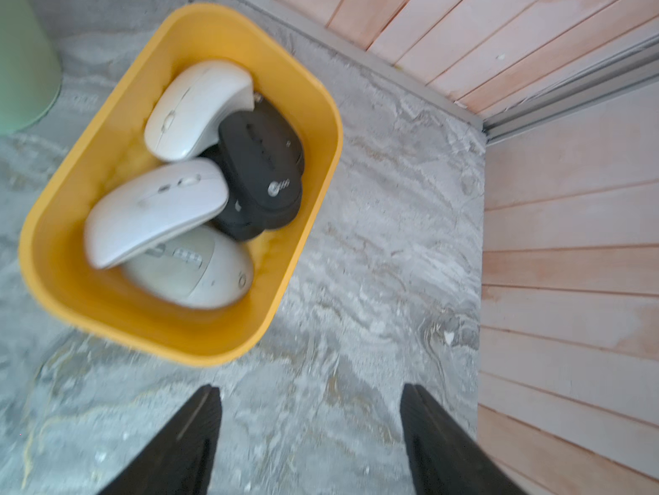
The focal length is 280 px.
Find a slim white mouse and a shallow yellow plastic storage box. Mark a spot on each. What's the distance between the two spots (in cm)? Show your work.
Slim white mouse: pixel (210, 91), depth: about 23.5 cm
Shallow yellow plastic storage box: pixel (89, 297), depth: about 19.7 cm
Difference across the image: about 16.7 cm
Depth difference = 23.5 - 19.7 = 3.8 cm
Distance = sqrt(difference across the image^2 + depth difference^2) = sqrt(16.7^2 + 3.8^2) = 17.1 cm
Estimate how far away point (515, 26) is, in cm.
35.1
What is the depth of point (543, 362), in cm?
41.4
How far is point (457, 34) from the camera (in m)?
0.37
